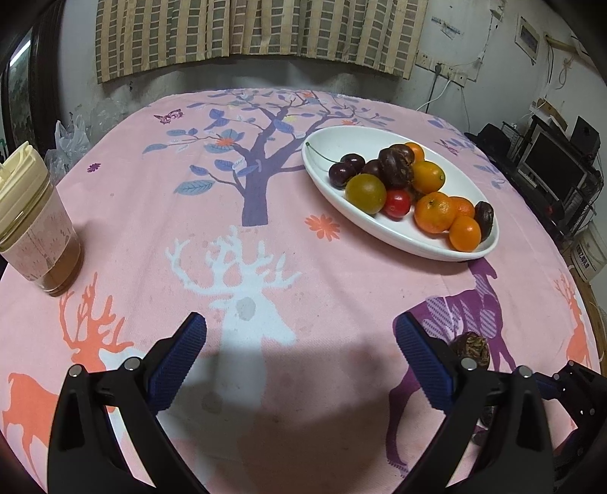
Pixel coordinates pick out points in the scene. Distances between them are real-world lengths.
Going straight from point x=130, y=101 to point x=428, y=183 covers 129.7 cm.
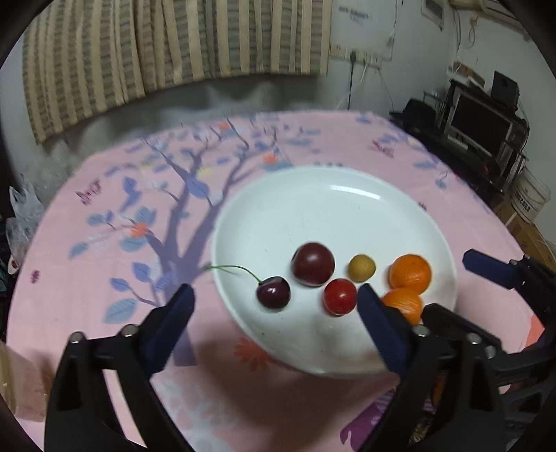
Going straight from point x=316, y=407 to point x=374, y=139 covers 52.3 cm.
